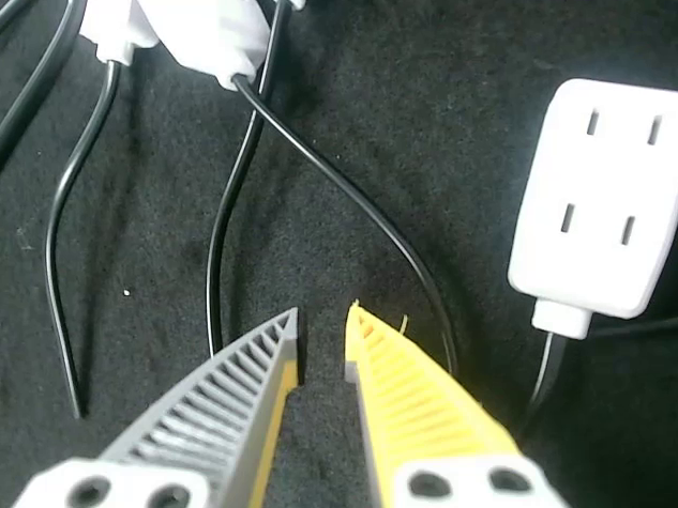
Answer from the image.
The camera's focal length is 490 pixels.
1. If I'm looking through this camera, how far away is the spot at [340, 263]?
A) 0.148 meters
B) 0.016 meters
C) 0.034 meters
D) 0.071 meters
A
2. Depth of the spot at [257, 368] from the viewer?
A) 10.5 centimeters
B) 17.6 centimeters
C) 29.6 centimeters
A
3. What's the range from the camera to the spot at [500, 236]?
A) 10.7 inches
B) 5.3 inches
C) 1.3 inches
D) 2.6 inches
B
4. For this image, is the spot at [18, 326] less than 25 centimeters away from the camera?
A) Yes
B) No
A
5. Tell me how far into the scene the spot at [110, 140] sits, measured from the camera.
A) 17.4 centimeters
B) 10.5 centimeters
A
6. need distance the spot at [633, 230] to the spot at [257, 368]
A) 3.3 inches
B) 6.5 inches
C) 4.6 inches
A
